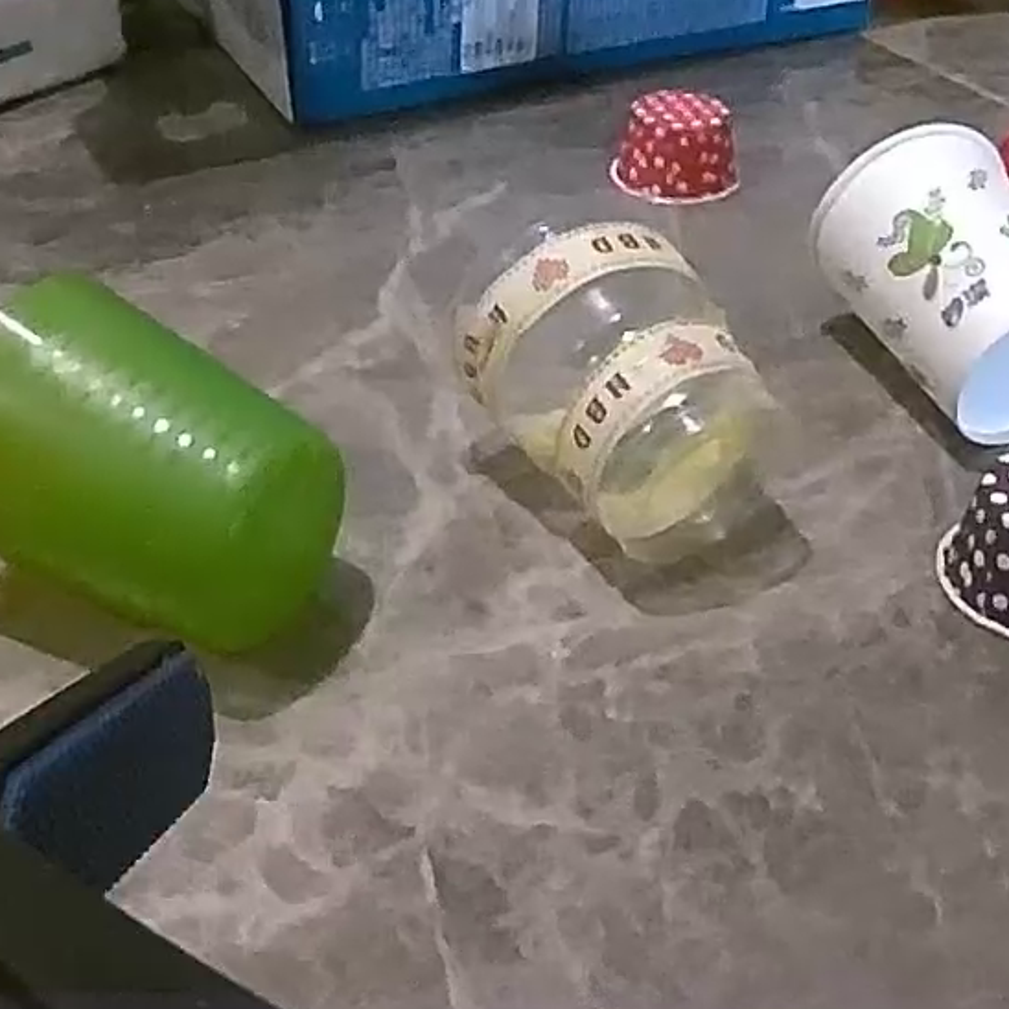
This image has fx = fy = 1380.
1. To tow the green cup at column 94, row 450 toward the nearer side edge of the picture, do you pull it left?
Yes
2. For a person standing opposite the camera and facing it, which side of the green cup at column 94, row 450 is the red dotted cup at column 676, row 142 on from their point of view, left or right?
Left
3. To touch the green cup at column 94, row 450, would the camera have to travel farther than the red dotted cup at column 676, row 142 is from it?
No
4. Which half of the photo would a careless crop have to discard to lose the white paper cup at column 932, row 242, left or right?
Right
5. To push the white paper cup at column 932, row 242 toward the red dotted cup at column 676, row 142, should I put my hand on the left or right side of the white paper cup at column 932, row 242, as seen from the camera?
Right
